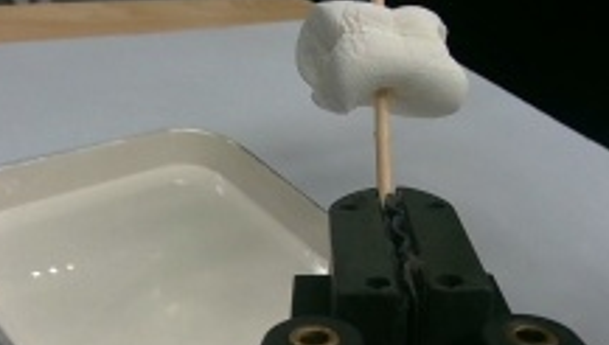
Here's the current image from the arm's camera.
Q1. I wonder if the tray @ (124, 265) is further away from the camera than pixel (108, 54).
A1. No

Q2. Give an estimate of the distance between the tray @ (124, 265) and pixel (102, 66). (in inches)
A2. 7.2 in

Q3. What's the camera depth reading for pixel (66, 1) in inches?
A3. 76.4 in

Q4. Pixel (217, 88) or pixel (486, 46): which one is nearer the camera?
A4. Pixel (217, 88)

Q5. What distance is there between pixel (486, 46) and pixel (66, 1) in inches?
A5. 58.1 in

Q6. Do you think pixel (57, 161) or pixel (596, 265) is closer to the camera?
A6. Pixel (57, 161)

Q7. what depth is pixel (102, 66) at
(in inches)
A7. 15.5 in

